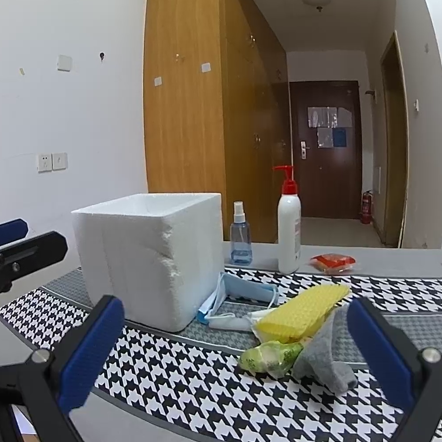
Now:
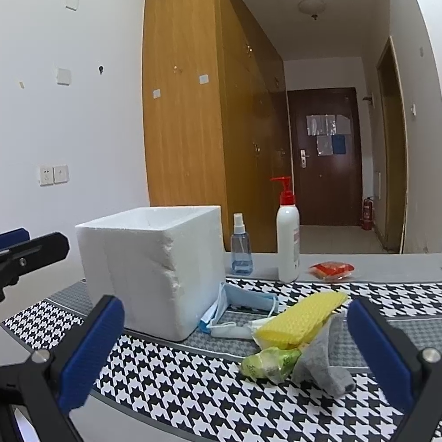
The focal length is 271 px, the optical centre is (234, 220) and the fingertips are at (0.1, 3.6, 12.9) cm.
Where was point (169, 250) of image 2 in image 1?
[167, 237]
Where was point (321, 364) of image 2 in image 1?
[324, 359]
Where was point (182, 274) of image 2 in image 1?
[181, 263]
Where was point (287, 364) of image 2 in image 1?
[287, 358]
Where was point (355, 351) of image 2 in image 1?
[356, 348]
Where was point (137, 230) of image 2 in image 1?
[135, 216]
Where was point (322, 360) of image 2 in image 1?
[325, 355]
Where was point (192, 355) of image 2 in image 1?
[189, 347]
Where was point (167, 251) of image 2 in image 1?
[166, 238]
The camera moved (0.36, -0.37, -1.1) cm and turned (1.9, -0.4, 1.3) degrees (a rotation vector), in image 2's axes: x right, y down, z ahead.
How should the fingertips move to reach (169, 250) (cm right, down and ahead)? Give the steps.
In image 1: (167, 237)
Lens distortion: small
Without the rotation = (167, 237) rotated by (-1.9, 0.4, -1.3) degrees = (169, 248)
Shift in y = 248 - 250 = -2 px, too small to triangulate
Depth by eye: about 31.3 cm
Right of the camera: about -7.8 cm
Down from the camera: about 3.5 cm
From the fingertips = (right, down, depth) - fingertips = (-7.8, 3.5, 31.3) - (0.1, 3.6, 12.9) = (-7.9, -0.1, 18.4) cm
Would the fingertips close on that exact spot? no
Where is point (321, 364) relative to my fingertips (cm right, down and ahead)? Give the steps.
In image 1: (324, 359)
Lens distortion: large, but it has little effect on this depth
Without the rotation = (324, 359) rotated by (-1.9, 0.4, -1.3) degrees = (331, 369)
Shift in x = 331 - 321 = 10 px
Pixels from centre = 331 - 234 = 97 px
Depth = (focal length * move right - pixels from centre * move ahead) / shift = (271 * 0.36 - 97 * (-1.1)) / 10 = (97.56 - (-106.7)) / 10 = 204.26 / 10 = 20.4 cm
Right of the camera: about 7.6 cm
Down from the camera: about 12.6 cm
From the fingertips = (right, down, depth) - fingertips = (7.6, 12.6, 20.4) - (0.1, 3.6, 12.9) = (7.5, 9.0, 7.5) cm
Would the fingertips close on that exact spot? no
